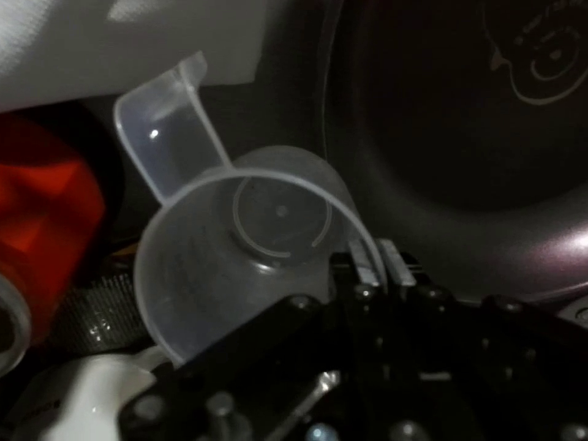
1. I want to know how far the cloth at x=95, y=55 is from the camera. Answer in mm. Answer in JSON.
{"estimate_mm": 187}
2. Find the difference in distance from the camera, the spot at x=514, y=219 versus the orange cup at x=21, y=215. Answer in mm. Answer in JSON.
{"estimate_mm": 149}
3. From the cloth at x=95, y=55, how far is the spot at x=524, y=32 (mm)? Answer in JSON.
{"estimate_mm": 222}
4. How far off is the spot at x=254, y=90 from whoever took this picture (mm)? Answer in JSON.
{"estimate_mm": 246}
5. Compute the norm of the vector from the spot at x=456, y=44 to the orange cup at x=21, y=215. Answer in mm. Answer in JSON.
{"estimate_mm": 229}
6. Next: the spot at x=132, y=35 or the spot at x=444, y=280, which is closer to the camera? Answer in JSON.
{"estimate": "spot at x=132, y=35"}
